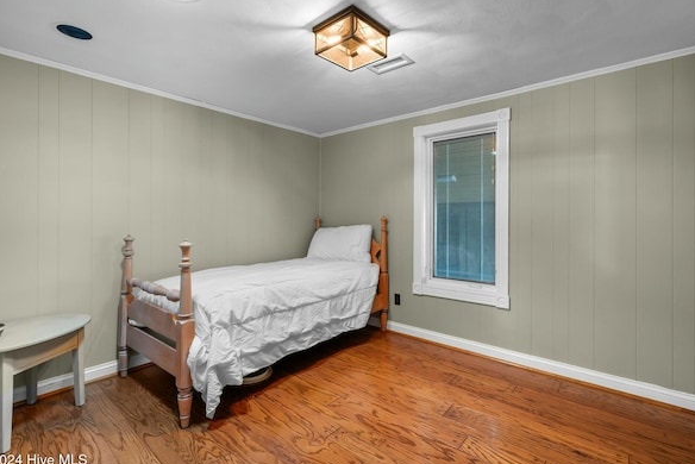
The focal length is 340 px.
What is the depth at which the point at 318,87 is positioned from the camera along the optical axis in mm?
2779

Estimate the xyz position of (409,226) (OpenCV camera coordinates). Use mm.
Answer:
(647, -56, 3490)

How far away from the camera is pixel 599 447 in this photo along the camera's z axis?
5.83ft

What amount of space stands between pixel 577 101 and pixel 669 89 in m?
0.51

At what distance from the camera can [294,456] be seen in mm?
1775

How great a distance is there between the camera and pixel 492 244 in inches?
120

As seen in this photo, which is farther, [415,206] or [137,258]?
[415,206]

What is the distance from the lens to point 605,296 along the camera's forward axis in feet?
7.93

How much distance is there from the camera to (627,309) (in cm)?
233

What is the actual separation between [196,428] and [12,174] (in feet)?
6.58

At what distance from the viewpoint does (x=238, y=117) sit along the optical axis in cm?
344

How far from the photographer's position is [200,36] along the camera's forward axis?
202cm

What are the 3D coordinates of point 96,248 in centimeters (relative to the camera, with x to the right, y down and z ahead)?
(-186, 12, 262)

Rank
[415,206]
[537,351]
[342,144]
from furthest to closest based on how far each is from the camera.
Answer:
[342,144], [415,206], [537,351]

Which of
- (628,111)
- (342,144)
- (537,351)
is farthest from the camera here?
(342,144)

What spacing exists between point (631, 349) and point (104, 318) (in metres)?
3.84

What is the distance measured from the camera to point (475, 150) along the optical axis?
316 centimetres

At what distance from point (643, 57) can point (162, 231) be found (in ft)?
12.4

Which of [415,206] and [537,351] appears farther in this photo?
[415,206]

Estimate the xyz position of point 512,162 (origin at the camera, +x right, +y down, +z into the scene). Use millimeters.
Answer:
(1396, -589, 2836)

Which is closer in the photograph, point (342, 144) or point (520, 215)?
point (520, 215)

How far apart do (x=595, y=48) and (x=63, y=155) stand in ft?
11.9

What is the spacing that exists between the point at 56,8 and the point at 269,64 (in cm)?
111
